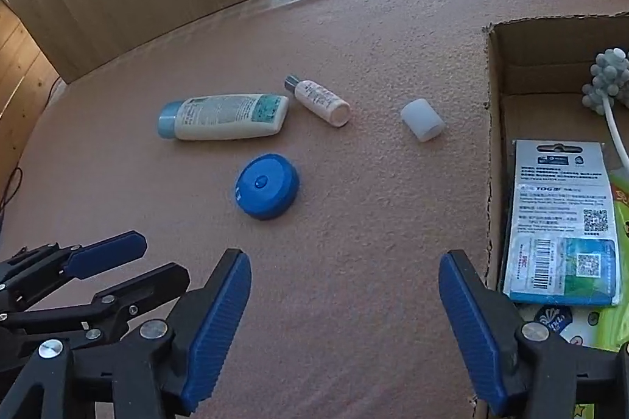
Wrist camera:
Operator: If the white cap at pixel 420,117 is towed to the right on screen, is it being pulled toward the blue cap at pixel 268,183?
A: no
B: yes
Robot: A: no
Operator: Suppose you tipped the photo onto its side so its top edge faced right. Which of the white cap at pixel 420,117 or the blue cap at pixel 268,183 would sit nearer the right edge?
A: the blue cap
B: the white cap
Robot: B: the white cap
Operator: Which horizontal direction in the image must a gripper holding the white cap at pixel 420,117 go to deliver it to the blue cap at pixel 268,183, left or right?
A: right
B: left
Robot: B: left
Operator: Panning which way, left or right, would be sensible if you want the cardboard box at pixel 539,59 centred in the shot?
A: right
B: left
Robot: A: right
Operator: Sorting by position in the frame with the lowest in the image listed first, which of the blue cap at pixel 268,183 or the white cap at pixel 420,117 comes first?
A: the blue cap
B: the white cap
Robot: A: the blue cap
